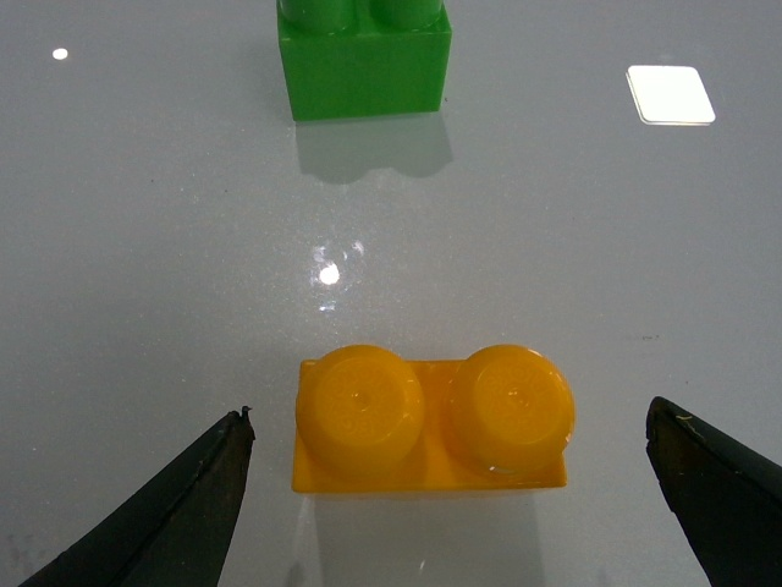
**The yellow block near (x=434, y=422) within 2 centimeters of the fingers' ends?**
Yes.

